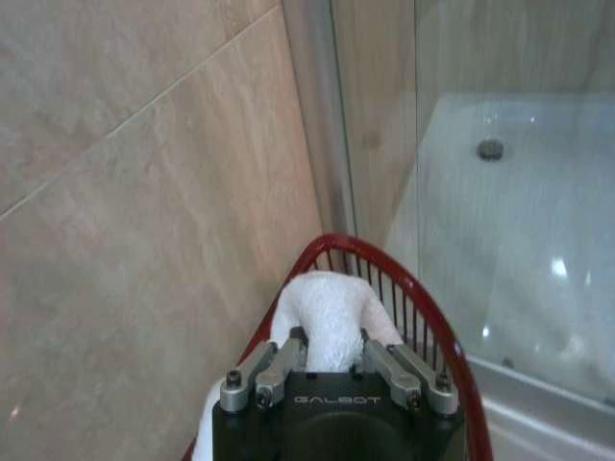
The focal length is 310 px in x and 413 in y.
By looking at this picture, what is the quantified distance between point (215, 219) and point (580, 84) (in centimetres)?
31.9

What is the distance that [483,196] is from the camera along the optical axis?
0.337 metres

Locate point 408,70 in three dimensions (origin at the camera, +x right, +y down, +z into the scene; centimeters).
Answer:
(9.8, -12.3, 30.7)

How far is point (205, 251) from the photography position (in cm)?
27.6

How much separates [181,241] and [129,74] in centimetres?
9.9

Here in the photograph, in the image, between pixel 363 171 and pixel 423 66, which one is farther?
pixel 363 171

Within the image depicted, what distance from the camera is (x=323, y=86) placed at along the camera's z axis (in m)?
0.343

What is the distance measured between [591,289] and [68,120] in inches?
18.63

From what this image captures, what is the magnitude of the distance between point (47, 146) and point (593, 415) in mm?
607

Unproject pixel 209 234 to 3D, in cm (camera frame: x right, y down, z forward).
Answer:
(-9.0, 0.0, 27.8)

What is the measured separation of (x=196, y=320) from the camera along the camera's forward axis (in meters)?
0.280

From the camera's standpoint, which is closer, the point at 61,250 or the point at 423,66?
the point at 61,250

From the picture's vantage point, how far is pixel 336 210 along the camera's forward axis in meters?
0.410

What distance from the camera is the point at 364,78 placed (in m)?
0.330

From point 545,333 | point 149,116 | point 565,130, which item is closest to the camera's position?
point 149,116

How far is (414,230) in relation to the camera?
0.401m

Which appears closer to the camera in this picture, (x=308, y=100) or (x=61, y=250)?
(x=61, y=250)

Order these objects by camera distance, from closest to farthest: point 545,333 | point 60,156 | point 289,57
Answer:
point 60,156, point 289,57, point 545,333

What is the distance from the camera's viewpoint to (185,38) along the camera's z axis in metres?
0.228

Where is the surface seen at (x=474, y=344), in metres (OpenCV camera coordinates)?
(0.238, 0.119, 0.449)

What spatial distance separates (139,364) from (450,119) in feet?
1.071

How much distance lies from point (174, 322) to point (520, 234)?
0.356 m

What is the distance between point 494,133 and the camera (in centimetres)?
30.1
